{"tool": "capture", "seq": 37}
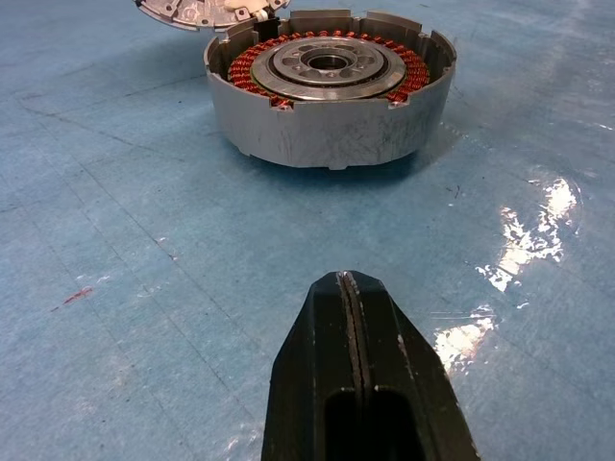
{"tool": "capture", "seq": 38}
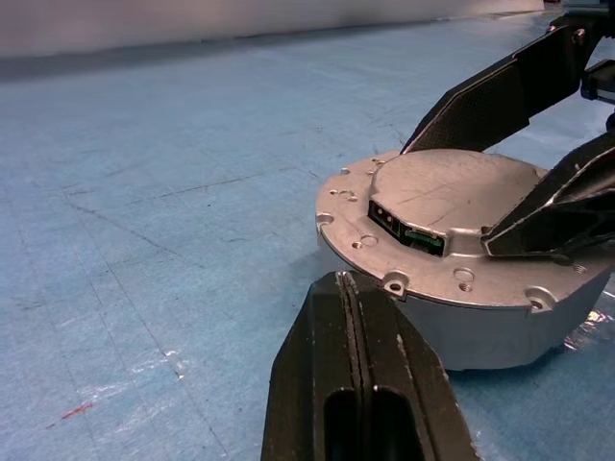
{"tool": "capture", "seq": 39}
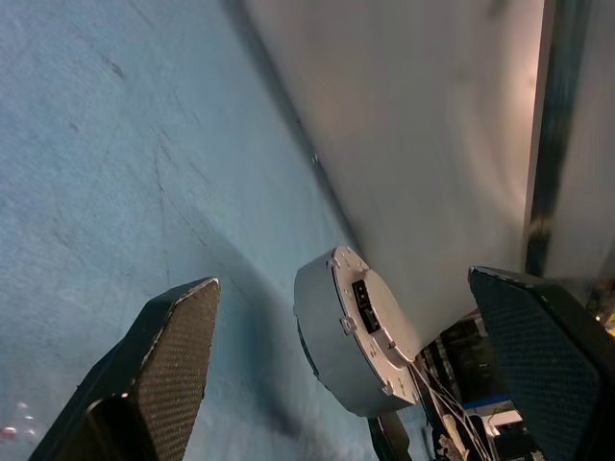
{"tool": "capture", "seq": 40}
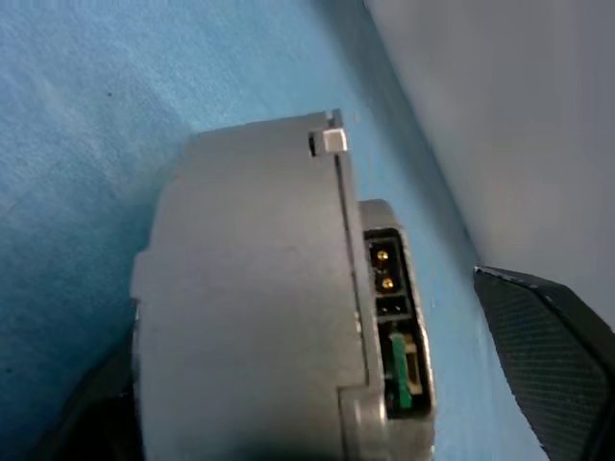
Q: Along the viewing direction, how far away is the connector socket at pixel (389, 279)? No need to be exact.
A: 8 centimeters
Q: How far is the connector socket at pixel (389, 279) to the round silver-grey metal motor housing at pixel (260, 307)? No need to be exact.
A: 3 centimeters
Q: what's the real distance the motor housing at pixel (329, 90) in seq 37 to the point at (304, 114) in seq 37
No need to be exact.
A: 2 centimeters
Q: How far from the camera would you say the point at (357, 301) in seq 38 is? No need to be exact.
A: 8 centimeters
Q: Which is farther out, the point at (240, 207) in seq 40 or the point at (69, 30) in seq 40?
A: the point at (69, 30) in seq 40
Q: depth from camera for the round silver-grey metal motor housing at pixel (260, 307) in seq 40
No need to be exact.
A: 6 centimeters
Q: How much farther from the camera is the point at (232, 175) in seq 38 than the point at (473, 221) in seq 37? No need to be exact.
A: 9 centimeters
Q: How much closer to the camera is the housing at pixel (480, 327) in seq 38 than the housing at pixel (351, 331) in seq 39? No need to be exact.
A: 8 centimeters
